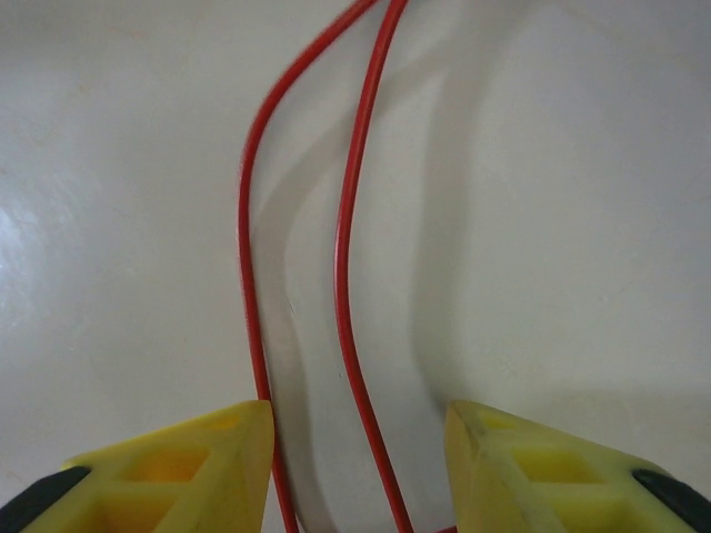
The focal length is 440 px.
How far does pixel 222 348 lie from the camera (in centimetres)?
11.4

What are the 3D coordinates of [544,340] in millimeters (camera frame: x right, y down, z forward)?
(42, 16, 95)

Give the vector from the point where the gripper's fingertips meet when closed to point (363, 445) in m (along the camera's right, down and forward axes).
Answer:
(0.001, 0.011, 0.013)

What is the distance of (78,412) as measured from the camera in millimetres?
127

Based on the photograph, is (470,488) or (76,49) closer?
(470,488)

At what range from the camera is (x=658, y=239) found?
89 millimetres

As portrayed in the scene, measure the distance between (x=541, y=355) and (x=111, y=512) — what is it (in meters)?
0.084

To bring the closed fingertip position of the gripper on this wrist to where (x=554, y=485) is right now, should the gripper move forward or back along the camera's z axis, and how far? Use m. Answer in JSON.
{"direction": "back", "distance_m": 0.033}

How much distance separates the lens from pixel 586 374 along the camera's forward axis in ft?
0.308

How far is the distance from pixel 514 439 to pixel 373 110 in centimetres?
7.4

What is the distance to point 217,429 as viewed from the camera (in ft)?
0.256

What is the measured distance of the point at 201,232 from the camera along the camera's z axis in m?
0.113

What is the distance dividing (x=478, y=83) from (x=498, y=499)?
0.263 feet

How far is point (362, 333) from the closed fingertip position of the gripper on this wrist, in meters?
0.021

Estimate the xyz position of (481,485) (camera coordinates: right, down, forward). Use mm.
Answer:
(20, 35, 68)

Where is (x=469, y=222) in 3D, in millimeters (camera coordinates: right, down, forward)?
(26, -10, 97)

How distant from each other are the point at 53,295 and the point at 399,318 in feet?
0.331

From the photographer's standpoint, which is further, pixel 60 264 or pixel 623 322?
pixel 60 264

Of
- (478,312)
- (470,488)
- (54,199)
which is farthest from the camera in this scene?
(54,199)

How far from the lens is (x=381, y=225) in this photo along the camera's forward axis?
4.01 inches

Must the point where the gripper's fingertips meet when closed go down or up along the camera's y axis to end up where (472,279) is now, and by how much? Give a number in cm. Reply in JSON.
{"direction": "up", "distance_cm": 3.1}

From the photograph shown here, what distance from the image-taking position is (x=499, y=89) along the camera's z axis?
0.093 metres

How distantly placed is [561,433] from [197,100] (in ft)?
0.360

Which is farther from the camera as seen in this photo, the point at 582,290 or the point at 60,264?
the point at 60,264

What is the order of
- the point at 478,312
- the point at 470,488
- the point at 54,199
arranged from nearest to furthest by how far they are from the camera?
the point at 470,488 → the point at 478,312 → the point at 54,199

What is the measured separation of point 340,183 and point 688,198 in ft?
0.238

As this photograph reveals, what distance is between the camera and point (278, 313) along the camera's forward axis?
0.110 metres
